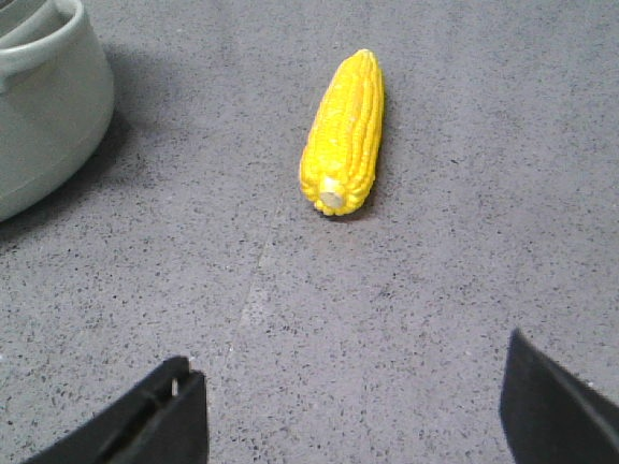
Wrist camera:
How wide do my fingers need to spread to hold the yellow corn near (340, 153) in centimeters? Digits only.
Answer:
5.0
